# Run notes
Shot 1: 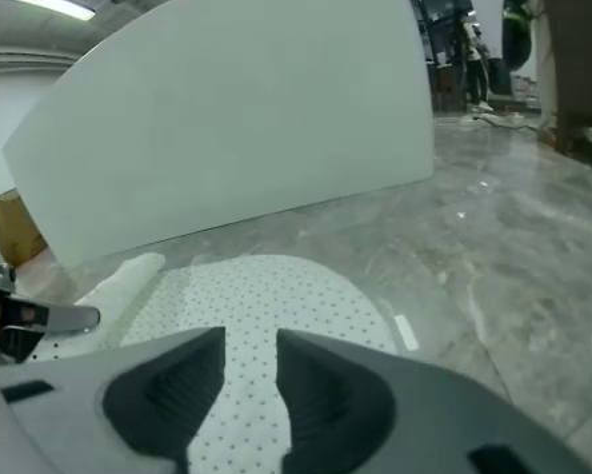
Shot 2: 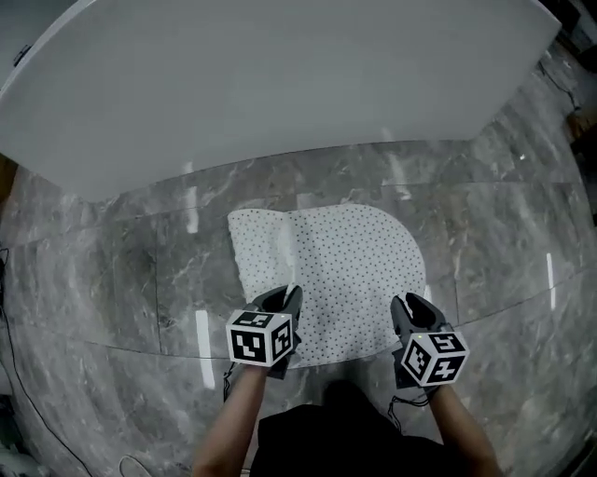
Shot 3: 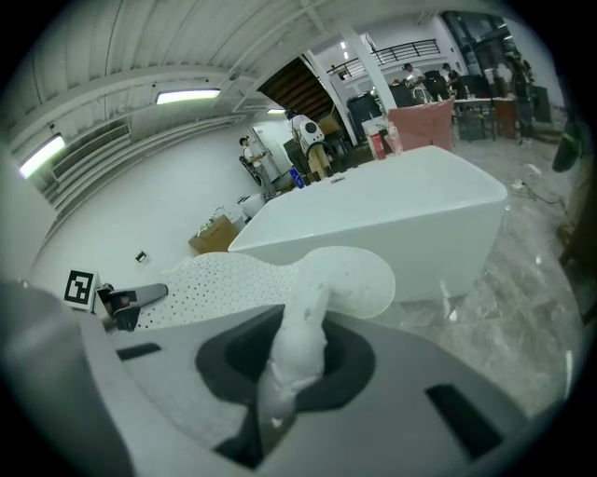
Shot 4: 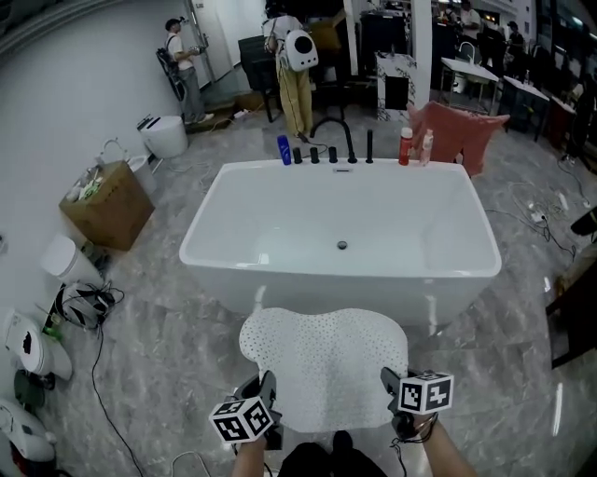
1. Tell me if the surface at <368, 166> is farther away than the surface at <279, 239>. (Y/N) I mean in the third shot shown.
Y
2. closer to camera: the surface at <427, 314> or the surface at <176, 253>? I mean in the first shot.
the surface at <427, 314>
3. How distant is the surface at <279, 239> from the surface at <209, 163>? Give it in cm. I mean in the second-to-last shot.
330 cm
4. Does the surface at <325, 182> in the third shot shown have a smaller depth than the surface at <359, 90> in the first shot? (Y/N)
N
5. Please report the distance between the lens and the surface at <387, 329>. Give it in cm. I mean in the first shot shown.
20 cm
